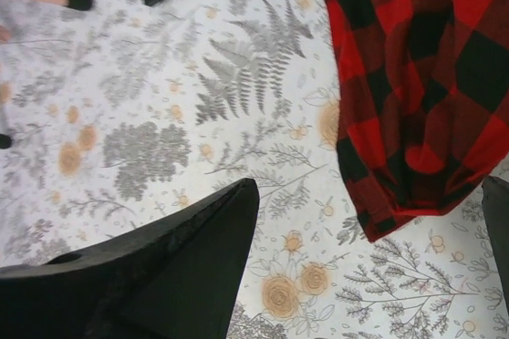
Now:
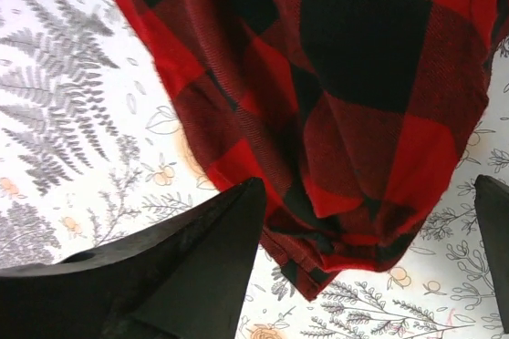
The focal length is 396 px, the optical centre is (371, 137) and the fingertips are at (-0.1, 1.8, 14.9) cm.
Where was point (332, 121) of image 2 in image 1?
[449, 109]
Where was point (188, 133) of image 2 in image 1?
[342, 104]
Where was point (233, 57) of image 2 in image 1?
[399, 68]
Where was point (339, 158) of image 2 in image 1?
[446, 131]
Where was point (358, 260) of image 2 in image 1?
[424, 210]
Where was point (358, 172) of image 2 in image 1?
[455, 140]
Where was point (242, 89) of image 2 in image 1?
[398, 85]
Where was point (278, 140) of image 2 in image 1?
[402, 120]
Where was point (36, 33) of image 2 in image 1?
[261, 24]
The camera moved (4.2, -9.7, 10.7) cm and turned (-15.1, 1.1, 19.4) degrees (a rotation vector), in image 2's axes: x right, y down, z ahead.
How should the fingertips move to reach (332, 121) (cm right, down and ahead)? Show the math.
In image 1: (449, 109)
Lens distortion: small
Without the rotation = (449, 109) rotated by (15.1, -1.1, -19.4) degrees = (413, -23)
Shift in y = -23 − 121 = -144 px
Pixels from centre = -23 − 137 = -160 px
Depth = (focal length × move down − pixels from centre × move ahead) / shift = (396 × (-9.7) − (-160) × 10.7) / (-144) = (-3841.2 − (-1712)) / (-144) = -2129.2 / (-144) = 14.8 cm
Right of the camera = (x − centre x) × depth / focal length = (332 − 371) × 14.8 / 396 = -1.5 cm
Down from the camera = (y − centre y) × depth / focal length = (121 − 137) × 14.8 / 396 = -0.6 cm
From the fingertips = (right, down, depth) − fingertips = (-1.5, -0.6, 14.8) − (-0.1, 1.8, 14.9) = (-1.4, -2.4, -0.1) cm
Is that point where the fingertips would close? no
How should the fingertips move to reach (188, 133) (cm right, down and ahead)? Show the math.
In image 1: (342, 104)
Lens distortion: small
Without the rotation = (342, 104) rotated by (15.1, -1.1, -19.4) degrees = (305, 10)
Shift in y = 10 − 133 = -123 px
Pixels from centre = 10 − 137 = -127 px
Depth = (focal length × move down − pixels from centre × move ahead) / shift = (396 × (-9.7) − (-127) × 10.7) / (-123) = (-3841.2 − (-1358.9)) / (-123) = -2482.3 / (-123) = 20.2 cm
Right of the camera = (x − centre x) × depth / focal length = (188 − 371) × 20.2 / 396 = -9.3 cm
Down from the camera = (y − centre y) × depth / focal length = (133 − 137) × 20.2 / 396 = -0.2 cm
From the fingertips = (right, down, depth) − fingertips = (-9.3, -0.2, 20.2) − (-0.1, 1.8, 14.9) = (-9.2, -2.0, 5.3) cm
Is that point where the fingertips would close? no
